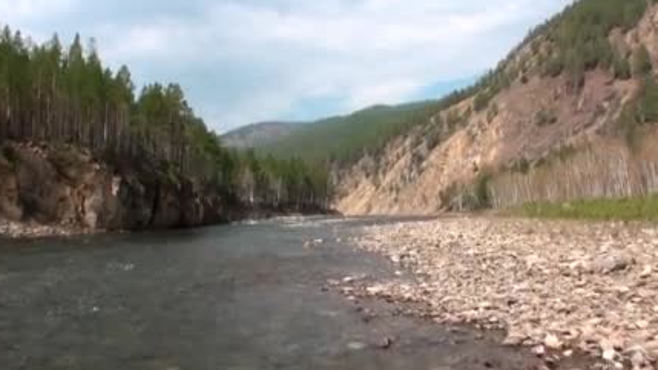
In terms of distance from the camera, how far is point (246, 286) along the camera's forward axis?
80.1 feet

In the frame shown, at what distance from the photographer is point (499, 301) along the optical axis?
1768cm

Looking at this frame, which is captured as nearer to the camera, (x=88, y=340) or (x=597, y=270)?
(x=88, y=340)

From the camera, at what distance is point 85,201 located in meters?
67.1

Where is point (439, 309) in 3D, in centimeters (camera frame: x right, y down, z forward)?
(295, 332, 1763)

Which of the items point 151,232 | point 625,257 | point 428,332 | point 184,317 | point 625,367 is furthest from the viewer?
point 151,232

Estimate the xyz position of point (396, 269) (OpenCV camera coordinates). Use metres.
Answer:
(2.83, 3.54, 27.68)

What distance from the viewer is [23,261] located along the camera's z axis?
3381 centimetres

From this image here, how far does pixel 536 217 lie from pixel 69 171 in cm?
5247

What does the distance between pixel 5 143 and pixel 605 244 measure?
56.0 metres

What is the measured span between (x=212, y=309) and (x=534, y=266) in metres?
12.0

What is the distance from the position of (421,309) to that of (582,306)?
4.13 m

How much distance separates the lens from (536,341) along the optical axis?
13.5m

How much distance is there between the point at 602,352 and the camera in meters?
12.1

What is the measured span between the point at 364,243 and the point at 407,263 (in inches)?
596

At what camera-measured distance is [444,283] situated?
21.9 m

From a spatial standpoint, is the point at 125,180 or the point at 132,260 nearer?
the point at 132,260

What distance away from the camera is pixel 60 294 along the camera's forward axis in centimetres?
2250

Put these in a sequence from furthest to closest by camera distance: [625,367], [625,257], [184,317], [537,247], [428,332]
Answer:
[537,247], [625,257], [184,317], [428,332], [625,367]

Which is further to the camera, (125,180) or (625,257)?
(125,180)

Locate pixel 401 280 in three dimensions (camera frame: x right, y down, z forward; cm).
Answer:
(261, 344, 2387)

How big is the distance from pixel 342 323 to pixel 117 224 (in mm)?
58211

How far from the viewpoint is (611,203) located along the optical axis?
63.1m
